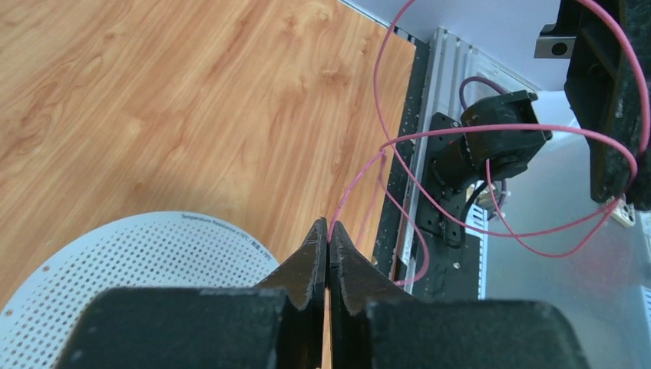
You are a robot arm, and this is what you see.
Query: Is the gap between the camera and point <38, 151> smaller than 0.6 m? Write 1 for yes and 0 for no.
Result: 1
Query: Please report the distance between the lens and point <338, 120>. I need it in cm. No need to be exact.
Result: About 45 cm.
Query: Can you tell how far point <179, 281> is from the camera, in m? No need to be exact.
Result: Roughly 0.25 m from the viewpoint.
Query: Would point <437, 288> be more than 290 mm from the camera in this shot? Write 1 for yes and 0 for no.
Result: 1
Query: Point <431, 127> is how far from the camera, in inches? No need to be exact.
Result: The camera is 20 in from point <431, 127>.
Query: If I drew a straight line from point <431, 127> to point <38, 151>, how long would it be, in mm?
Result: roughly 469 mm
